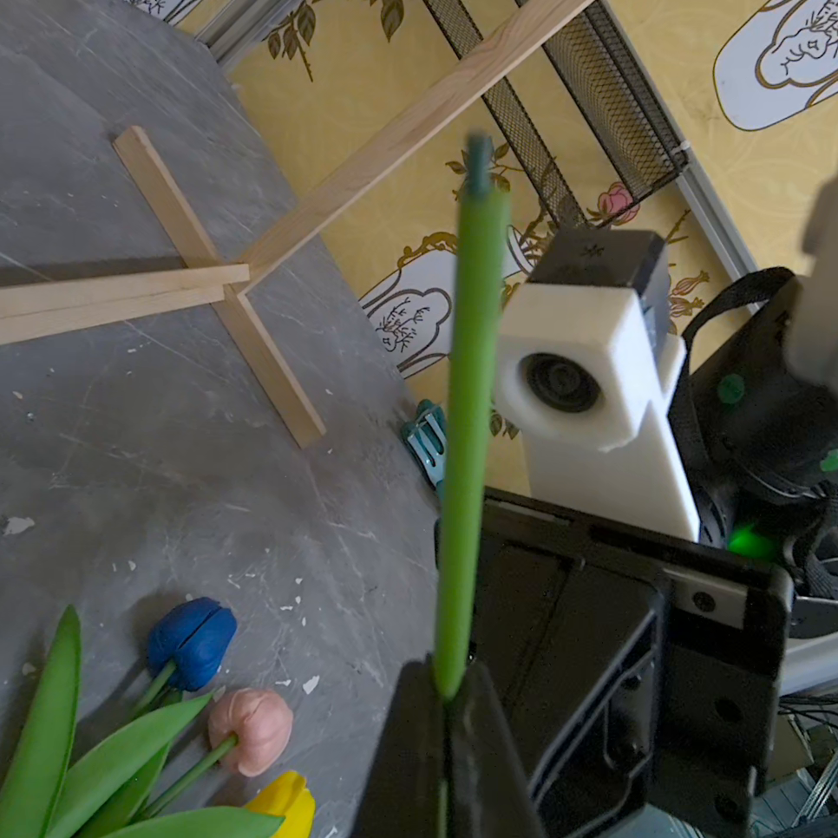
In end-effector terms, how much left/right and up/down until the tool tip points at the pink tulip at (252, 716)?
Answer:
8.9 centimetres left, 18.5 centimetres down
Need the left-right offset of the green flower stem at (206, 762) wrt the fingertips.
Answer:
10.8 centimetres left
how far ahead of the gripper tips is the green flower stem at (206, 762) along its axis
Answer:
10.5 centimetres
What distance is the pink tulip at (252, 716) from the camera at?
Answer:
28.5 centimetres
